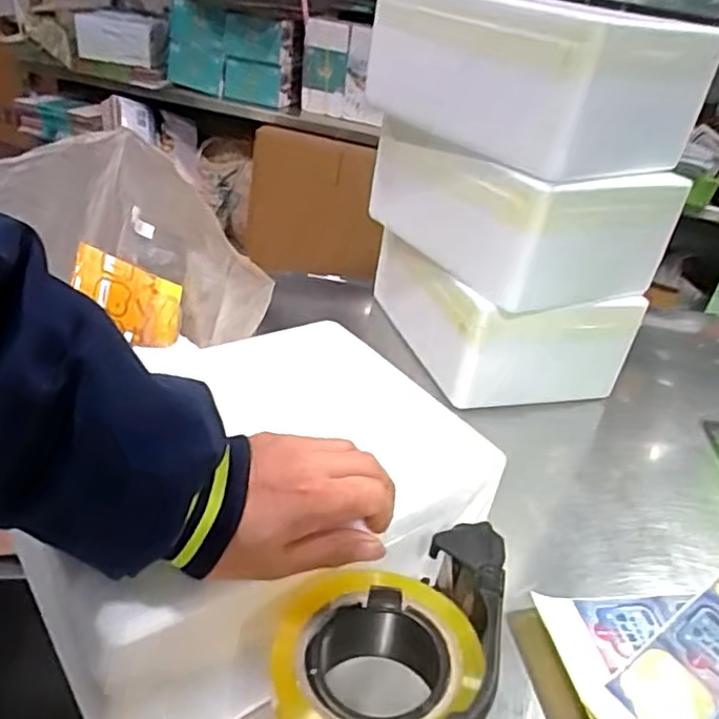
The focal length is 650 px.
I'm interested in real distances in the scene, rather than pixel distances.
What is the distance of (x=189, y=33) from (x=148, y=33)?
19.3cm

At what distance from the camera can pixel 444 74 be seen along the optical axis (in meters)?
0.754

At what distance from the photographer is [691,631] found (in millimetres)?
525

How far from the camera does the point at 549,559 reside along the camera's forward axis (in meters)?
0.570

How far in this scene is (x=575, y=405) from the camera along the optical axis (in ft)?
2.636

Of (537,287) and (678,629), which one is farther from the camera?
(537,287)

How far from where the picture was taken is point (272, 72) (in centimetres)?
249.4

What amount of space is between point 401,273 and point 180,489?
1.962 ft

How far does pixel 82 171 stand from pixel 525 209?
2.031ft

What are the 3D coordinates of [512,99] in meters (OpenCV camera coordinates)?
(0.169, -0.288, 0.724)

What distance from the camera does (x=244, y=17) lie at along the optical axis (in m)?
2.373

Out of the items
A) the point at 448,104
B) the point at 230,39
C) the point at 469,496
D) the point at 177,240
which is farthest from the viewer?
the point at 230,39

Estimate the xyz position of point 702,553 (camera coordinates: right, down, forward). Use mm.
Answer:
(322, 182, 613)

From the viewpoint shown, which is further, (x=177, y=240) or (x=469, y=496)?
(x=177, y=240)

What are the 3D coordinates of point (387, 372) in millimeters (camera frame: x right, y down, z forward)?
(24, 11, 556)

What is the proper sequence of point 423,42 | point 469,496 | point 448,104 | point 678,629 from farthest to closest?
point 448,104 > point 423,42 > point 678,629 > point 469,496

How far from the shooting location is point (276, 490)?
339mm

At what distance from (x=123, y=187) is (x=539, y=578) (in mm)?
736

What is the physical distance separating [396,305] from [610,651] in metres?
0.524

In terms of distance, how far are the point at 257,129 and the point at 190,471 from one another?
2489mm

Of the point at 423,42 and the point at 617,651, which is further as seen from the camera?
the point at 423,42

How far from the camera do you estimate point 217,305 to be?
3.023 ft

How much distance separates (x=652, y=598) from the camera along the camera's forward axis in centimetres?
55.2
